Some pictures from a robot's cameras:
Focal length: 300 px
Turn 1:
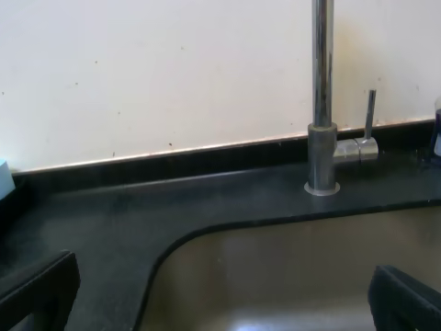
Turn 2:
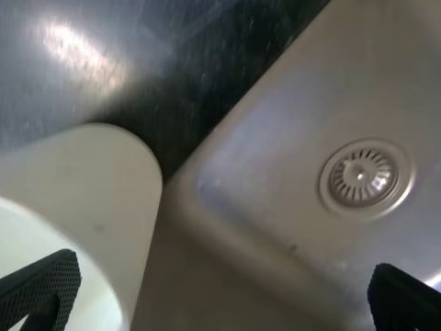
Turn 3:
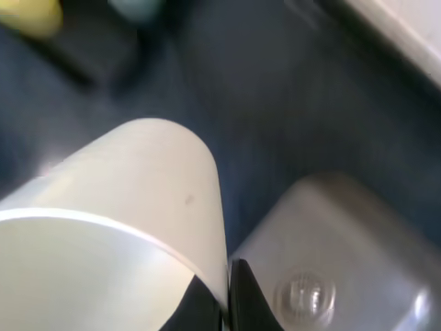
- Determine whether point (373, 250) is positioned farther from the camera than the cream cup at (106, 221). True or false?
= true
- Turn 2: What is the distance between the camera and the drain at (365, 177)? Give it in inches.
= 6.6
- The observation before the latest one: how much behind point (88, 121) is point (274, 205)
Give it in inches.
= 0.9
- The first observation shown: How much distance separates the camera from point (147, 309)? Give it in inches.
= 11.8
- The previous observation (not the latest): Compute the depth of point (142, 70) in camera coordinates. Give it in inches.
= 5.6
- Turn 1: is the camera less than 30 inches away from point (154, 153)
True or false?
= true
